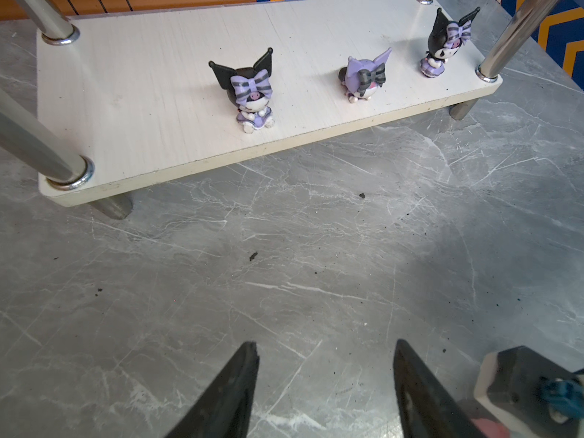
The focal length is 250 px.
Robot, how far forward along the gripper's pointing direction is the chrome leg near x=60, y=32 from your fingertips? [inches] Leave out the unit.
9.0

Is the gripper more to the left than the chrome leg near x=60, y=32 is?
no

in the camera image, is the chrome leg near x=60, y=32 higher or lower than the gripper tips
higher

